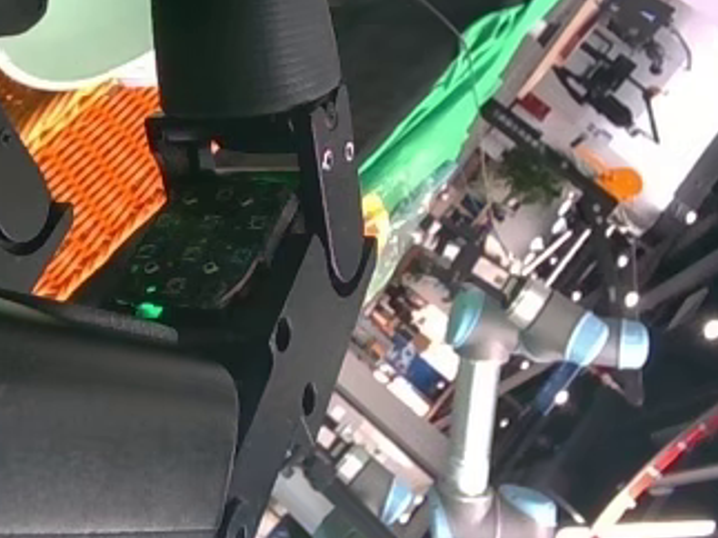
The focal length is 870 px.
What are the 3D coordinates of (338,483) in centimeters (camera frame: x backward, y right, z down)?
(-96.0, -2.4, 22.7)

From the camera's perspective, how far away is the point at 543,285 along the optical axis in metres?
1.284

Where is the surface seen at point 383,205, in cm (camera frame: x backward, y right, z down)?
(-116.4, 3.1, -8.6)

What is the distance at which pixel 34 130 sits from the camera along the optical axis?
1.123ft

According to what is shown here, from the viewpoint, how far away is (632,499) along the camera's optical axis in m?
5.287

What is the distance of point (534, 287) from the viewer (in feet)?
4.199

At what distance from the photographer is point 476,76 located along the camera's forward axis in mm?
1256

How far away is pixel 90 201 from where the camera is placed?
19.79 inches

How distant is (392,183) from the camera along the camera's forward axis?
1.157 metres

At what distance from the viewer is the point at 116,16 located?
36.1cm

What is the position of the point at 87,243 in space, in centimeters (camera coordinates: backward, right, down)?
(-51.0, -16.4, -1.5)

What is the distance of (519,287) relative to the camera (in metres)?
1.279
